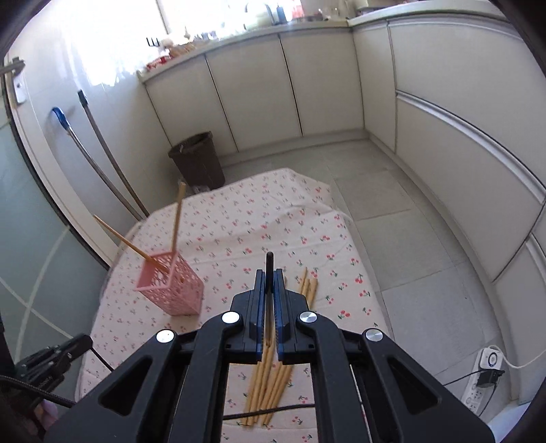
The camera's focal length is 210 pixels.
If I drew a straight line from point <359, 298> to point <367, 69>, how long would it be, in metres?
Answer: 1.093 meters
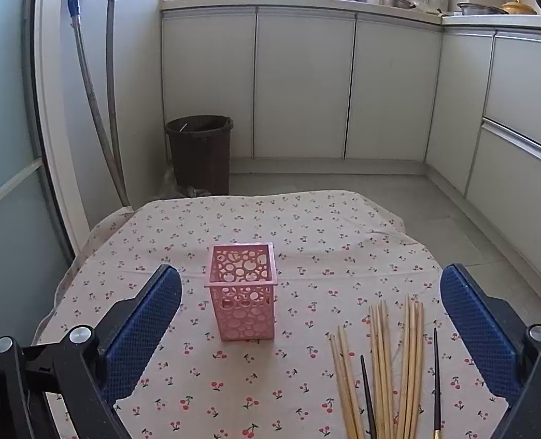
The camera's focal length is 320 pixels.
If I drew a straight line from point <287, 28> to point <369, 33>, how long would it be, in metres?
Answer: 0.339 meters
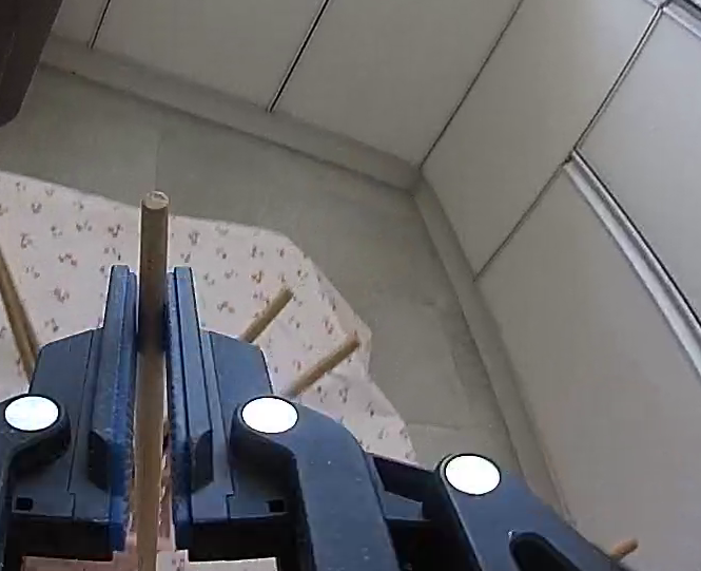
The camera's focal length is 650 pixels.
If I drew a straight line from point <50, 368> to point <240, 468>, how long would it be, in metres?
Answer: 0.033 meters
